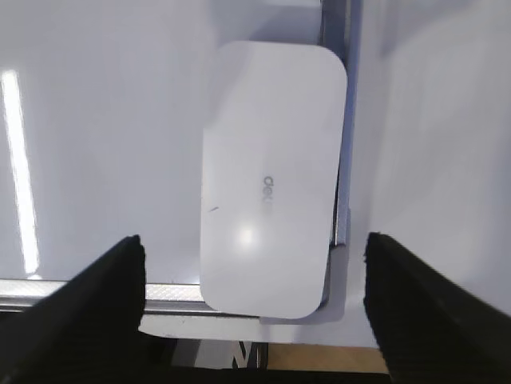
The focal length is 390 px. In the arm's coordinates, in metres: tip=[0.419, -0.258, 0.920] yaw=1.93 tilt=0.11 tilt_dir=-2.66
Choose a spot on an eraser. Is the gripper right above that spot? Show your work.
Eraser: pixel (267, 172)
Where the gripper would land: (252, 192)
Error right in the image ≈ 0.007 m
Error up in the image ≈ 0.009 m
Image right, in the arm's axes = (cos(yaw), sin(yaw)) = (cos(1.93), sin(1.93)) = (-0.352, 0.936)
Image up, in the arm's axes = (-sin(yaw), cos(yaw)) = (-0.936, -0.352)
Move = error right · image right + error up · image up = 0.007 · (-0.352, 0.936) + 0.009 · (-0.936, -0.352) = (-0.011, 0.003) m
Goal = tip + move = (0.419, -0.258) + (-0.011, 0.003) = (0.408, -0.255) m
Length of the move = √((-0.011)² + 0.003²) = 0.011 m
Lined up (within 0.02 m)? 0.011 < 0.02, so yes
